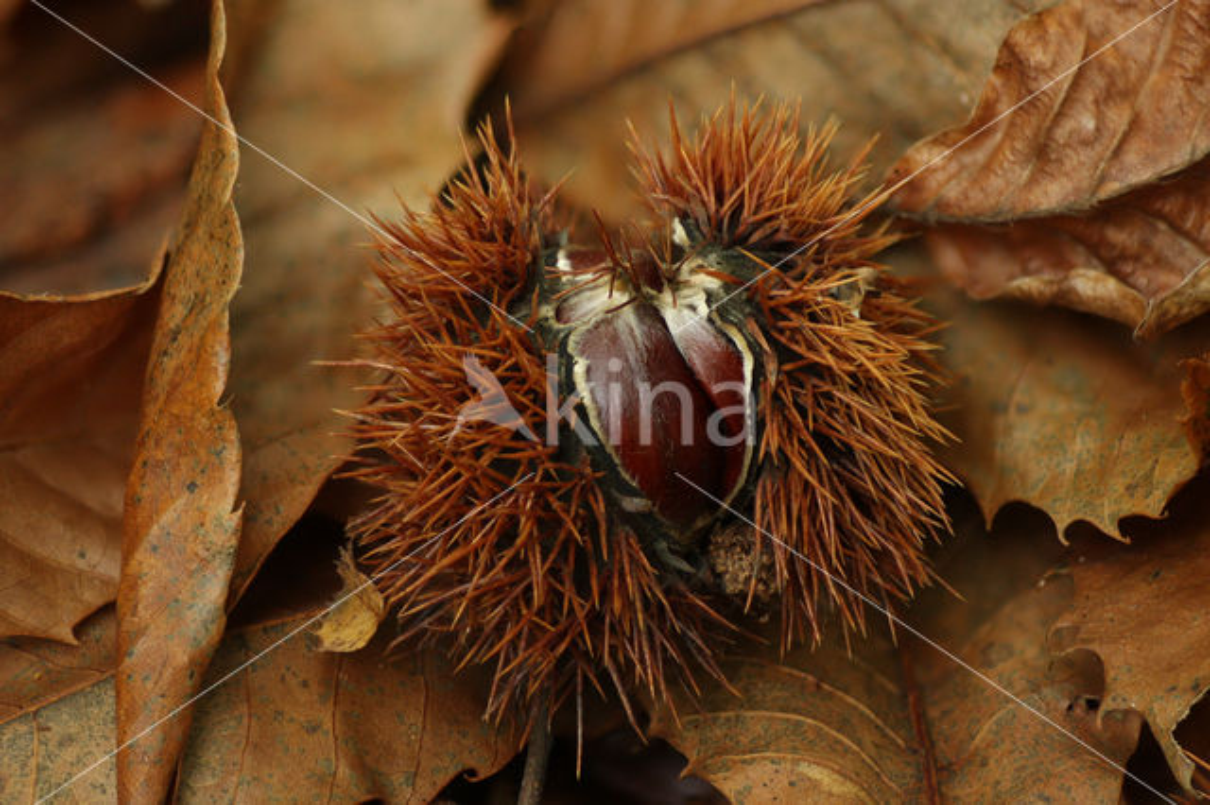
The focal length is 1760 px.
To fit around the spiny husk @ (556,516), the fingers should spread 7.0cm.
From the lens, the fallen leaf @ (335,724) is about 21.3cm away.
